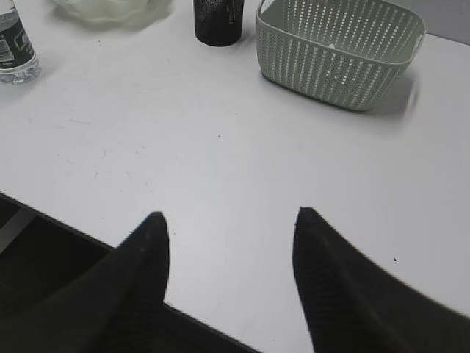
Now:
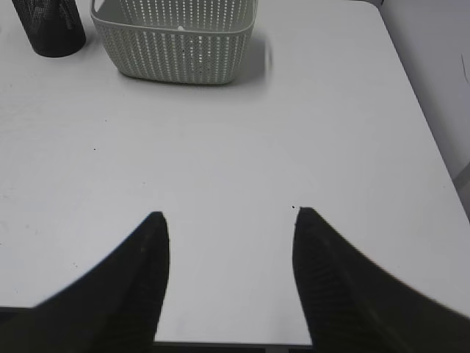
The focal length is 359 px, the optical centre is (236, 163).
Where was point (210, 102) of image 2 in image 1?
[338, 125]
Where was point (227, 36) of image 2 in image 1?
[379, 65]
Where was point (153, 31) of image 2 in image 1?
[307, 44]
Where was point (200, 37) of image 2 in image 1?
[351, 59]
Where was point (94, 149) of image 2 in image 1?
[218, 136]
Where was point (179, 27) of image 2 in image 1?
[331, 45]
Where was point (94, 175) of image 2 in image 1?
[212, 159]
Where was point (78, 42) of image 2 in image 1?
[234, 37]
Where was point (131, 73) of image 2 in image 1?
[271, 77]
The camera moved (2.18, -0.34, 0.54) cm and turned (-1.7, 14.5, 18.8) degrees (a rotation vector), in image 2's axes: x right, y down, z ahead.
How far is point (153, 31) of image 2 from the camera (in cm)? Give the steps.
Same point in image 1: (307, 44)
Lens distortion: small
With the camera's turn undone = (307, 44) rotated by (1.7, -14.5, -18.8) degrees = (173, 31)
Shift in x = 173 - 153 = 20 px
Pixels from centre = 173 - 236 = -63 px
Depth = (focal length · move right - pixels from centre · move ahead) / shift = (359 · 2.18 - (-63) · 0.54) / 20 = (782.62 - (-34.02)) / 20 = 816.64 / 20 = 40.8 cm
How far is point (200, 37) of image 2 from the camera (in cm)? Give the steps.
Same point in image 1: (351, 59)
Lens distortion: small
With the camera's turn undone = (351, 59) rotated by (1.7, -14.5, -18.8) degrees = (219, 35)
Shift in x = 219 - 200 = 19 px
Pixels from centre = 219 - 236 = -17 px
Depth = (focal length · move right - pixels from centre · move ahead) / shift = (359 · 2.18 - (-17) · 0.54) / 19 = (782.62 - (-9.18)) / 19 = 791.8 / 19 = 41.7 cm
